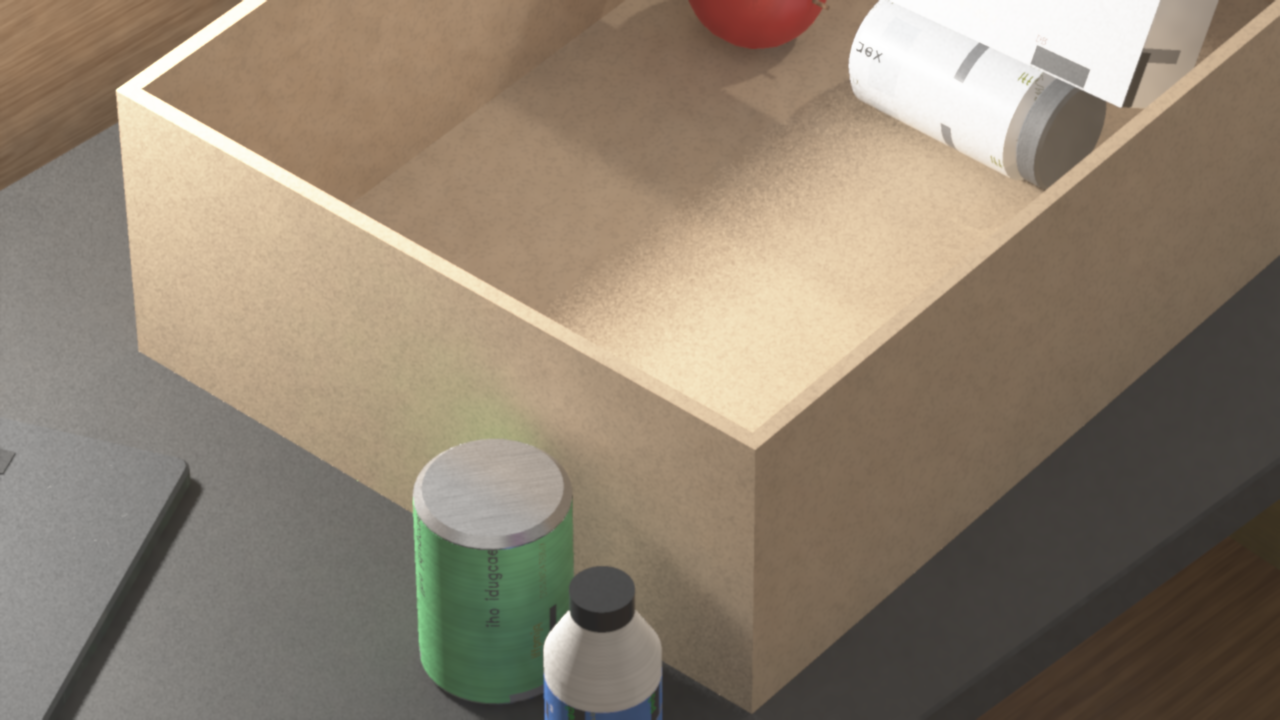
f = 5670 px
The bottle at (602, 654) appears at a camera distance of 2.56 metres.
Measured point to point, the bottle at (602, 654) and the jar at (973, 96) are 0.49 metres apart.
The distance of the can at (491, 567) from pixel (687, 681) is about 0.13 metres.
